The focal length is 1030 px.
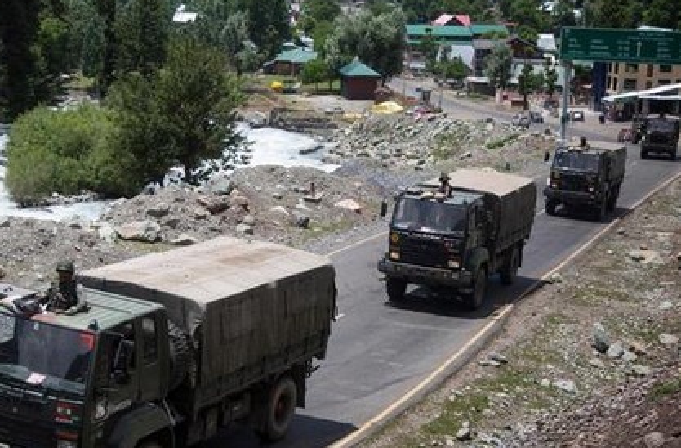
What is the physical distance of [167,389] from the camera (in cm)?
1289

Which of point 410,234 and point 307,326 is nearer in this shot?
point 307,326

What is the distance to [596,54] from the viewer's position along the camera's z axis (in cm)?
6191

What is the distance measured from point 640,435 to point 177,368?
21.8ft

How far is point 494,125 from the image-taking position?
72970mm

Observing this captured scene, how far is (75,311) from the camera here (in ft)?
39.9

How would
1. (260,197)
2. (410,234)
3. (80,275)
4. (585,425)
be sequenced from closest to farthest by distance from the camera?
(80,275) → (585,425) → (410,234) → (260,197)

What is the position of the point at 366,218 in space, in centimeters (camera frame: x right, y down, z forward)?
(94, -21, 3737)

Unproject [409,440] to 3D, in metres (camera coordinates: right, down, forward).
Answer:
(1.09, 3.45, 16.57)

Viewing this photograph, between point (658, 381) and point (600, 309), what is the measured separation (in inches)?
292

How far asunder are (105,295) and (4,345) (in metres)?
1.58

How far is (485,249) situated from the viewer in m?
25.5

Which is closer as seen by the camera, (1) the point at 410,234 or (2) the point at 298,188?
(1) the point at 410,234

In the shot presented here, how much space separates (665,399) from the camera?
54.8ft

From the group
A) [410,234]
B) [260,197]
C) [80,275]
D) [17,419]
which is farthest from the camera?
[260,197]

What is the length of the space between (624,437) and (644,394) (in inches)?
120

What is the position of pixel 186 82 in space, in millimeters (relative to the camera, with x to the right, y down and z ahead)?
(-6285, -5789, 41970)

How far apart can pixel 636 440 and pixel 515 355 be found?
7.18 metres

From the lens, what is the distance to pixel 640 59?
202 ft

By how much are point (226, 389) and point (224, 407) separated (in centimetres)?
44

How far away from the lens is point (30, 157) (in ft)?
162

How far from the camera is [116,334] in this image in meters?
11.9

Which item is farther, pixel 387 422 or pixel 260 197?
pixel 260 197
